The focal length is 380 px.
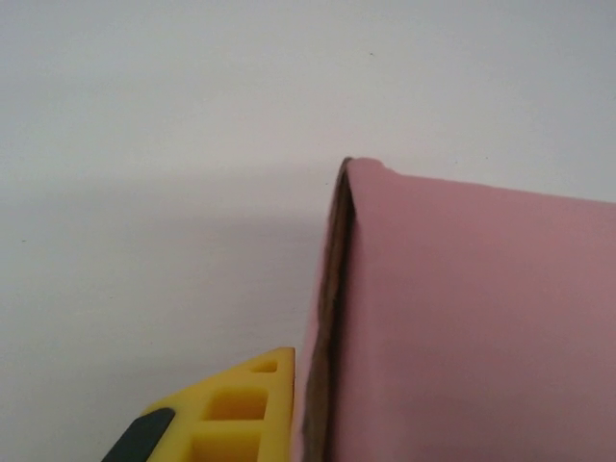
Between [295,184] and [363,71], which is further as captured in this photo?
[363,71]

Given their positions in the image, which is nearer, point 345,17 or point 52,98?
point 52,98

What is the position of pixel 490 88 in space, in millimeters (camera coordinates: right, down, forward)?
(117, -90, 236)

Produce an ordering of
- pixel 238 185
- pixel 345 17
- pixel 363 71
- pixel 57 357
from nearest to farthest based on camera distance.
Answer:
1. pixel 57 357
2. pixel 238 185
3. pixel 363 71
4. pixel 345 17

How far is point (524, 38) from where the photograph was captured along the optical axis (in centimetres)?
27.5

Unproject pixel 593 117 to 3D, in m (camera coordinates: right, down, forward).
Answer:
(0.174, -0.068, 0.225)

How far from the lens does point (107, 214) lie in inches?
6.29

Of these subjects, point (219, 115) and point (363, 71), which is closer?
point (219, 115)

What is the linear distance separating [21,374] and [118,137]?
4.48 inches

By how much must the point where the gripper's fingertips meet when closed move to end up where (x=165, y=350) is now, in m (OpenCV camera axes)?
(-0.050, 0.007, 0.036)

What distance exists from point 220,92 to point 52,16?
0.444 feet

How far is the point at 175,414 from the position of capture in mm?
62

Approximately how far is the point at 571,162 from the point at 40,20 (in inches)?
12.98

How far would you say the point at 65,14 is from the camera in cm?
24.6

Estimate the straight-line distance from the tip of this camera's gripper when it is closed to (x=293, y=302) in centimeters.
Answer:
5.1

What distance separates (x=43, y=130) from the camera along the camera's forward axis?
18.5cm

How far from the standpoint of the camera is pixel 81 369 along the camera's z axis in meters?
0.12

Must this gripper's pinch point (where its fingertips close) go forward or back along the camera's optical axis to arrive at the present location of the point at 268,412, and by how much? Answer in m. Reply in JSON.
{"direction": "back", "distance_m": 0.030}

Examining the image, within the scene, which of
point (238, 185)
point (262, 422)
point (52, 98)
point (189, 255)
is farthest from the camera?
point (52, 98)

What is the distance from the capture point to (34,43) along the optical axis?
0.23m

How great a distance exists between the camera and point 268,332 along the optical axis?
0.14 m

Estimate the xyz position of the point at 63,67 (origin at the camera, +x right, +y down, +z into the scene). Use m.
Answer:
(-0.138, -0.093, 0.214)

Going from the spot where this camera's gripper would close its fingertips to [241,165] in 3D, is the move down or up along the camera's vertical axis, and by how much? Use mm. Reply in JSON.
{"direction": "up", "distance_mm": 66}

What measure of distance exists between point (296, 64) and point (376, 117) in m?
0.07

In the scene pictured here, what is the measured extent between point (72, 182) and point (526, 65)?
284mm

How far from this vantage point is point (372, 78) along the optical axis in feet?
0.76

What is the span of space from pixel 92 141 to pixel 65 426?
128mm
